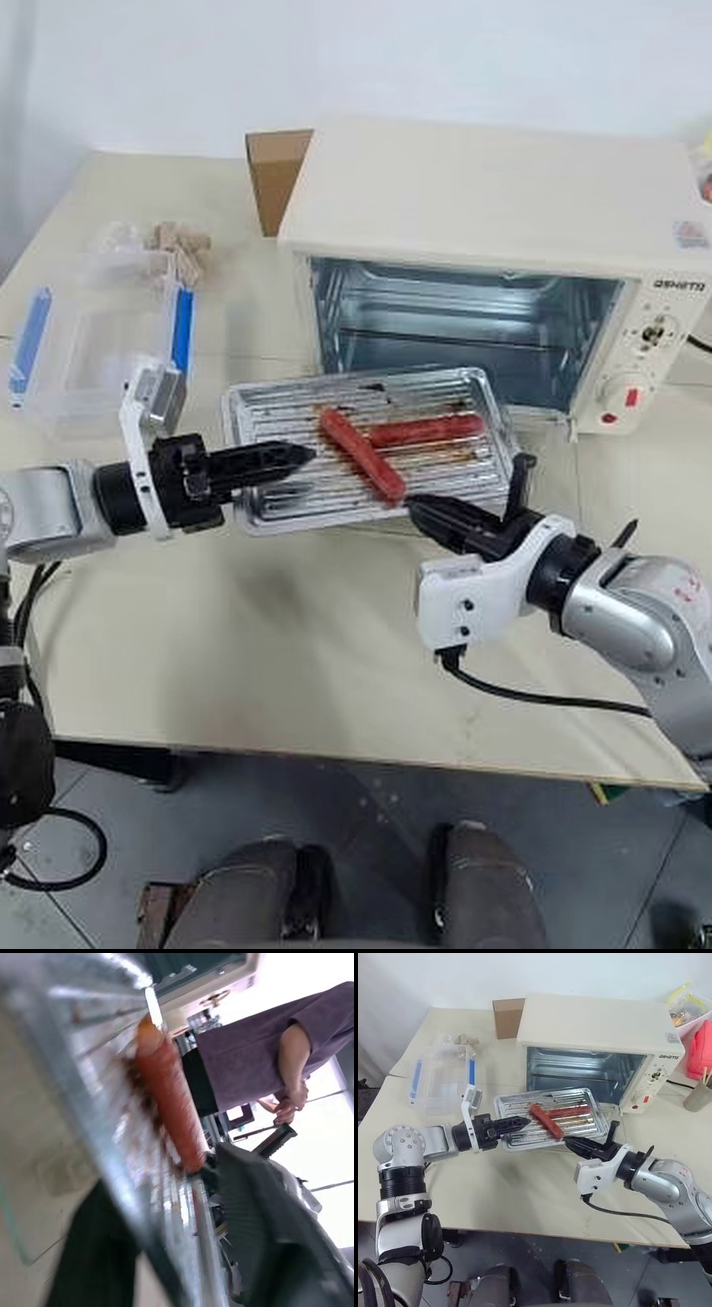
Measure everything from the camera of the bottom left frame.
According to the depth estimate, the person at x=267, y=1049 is 0.957 metres from the camera.
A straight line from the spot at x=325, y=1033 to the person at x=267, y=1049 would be 0.177 metres long.
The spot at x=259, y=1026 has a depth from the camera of 0.961 metres.
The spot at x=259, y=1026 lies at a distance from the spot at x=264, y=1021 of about 0.025 metres.
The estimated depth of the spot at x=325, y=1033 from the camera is 0.934 metres.
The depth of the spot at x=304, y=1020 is 0.928 metres.
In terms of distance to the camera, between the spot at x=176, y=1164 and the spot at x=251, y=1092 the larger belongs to the spot at x=251, y=1092.
